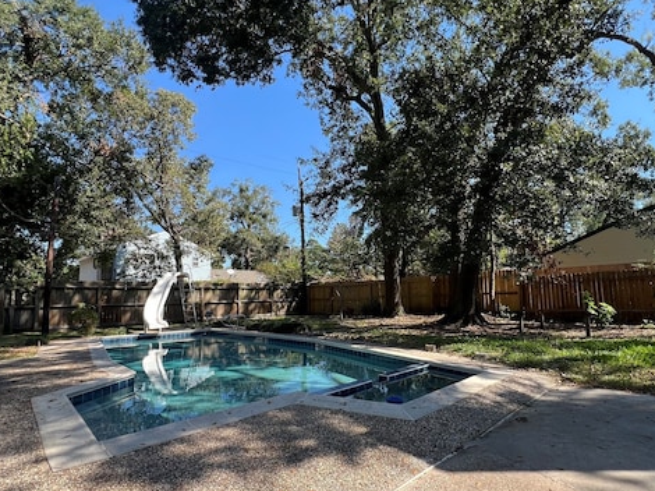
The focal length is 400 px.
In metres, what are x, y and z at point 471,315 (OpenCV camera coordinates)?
(4.14, 2.03, 11.24)

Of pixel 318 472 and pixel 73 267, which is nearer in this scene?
pixel 318 472

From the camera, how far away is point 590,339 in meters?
8.05

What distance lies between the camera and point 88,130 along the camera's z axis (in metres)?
13.4

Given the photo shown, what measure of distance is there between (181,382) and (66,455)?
4345 mm

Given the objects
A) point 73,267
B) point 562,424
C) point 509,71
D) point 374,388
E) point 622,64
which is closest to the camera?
point 562,424

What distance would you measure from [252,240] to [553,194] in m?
28.8

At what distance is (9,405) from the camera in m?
4.48

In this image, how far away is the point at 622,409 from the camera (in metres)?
3.88

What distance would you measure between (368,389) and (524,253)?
5785 mm

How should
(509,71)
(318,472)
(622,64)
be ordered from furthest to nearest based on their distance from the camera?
(622,64) → (509,71) → (318,472)

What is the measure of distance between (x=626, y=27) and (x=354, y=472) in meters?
11.7

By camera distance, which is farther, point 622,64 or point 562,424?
point 622,64

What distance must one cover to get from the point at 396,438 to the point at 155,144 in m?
14.9

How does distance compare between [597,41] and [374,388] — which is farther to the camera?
[597,41]

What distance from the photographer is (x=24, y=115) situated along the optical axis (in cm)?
872

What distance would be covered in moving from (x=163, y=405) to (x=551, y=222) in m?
8.49

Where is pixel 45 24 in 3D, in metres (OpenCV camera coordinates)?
(-8.53, -6.66, 12.84)

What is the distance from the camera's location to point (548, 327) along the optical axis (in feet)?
34.6

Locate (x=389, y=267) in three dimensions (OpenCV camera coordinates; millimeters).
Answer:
(2346, 832, 14883)

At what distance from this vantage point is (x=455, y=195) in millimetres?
9262

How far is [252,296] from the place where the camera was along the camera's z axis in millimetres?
18569

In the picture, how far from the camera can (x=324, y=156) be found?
14.8 metres
